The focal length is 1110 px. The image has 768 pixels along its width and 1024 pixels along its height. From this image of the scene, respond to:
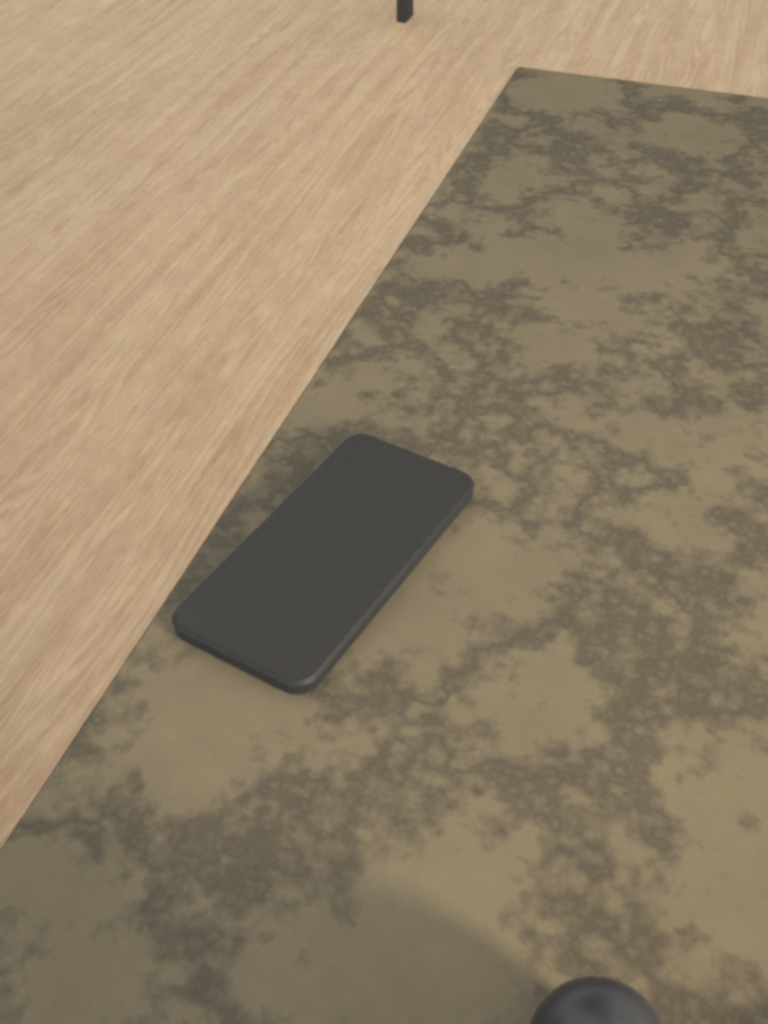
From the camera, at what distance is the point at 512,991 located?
341 mm

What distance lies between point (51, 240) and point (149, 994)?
2335 millimetres

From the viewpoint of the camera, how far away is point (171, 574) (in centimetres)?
170.8

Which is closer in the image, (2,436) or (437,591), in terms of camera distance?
(437,591)

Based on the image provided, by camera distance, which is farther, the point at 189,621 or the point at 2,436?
the point at 2,436

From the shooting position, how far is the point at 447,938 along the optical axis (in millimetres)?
353

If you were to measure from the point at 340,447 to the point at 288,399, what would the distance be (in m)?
1.527

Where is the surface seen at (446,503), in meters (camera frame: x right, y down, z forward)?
(0.027, -0.004, 0.489)

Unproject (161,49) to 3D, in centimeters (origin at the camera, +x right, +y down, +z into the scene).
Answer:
(-65.1, -135.3, 325.5)

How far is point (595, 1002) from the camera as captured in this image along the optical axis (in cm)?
30.0

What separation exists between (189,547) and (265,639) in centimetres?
134.3

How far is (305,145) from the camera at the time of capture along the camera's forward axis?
2.787 meters

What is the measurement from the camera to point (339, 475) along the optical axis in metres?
0.503

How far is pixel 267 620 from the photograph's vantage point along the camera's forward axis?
440 mm

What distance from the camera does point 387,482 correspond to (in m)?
0.500

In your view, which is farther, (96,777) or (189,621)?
(189,621)

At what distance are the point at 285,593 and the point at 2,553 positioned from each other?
140.9 cm

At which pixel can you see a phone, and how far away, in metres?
(323,563), 0.463 metres
